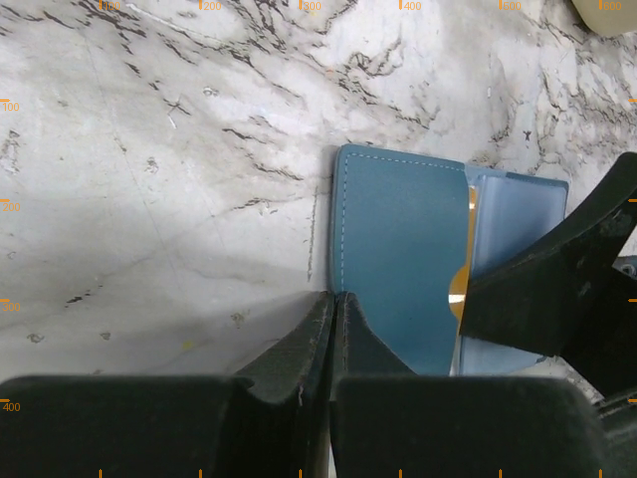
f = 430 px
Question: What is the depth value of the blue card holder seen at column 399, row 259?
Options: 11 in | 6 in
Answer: 6 in

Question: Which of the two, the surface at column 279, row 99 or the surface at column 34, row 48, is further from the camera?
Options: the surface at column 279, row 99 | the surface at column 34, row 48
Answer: the surface at column 279, row 99

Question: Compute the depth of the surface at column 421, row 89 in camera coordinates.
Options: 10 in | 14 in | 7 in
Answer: 7 in

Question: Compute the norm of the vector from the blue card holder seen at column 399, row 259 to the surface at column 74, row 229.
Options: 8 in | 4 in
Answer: 4 in

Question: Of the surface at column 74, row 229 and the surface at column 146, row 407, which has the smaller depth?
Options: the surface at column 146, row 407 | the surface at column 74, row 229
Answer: the surface at column 146, row 407

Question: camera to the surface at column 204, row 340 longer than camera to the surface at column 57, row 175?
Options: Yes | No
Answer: Yes

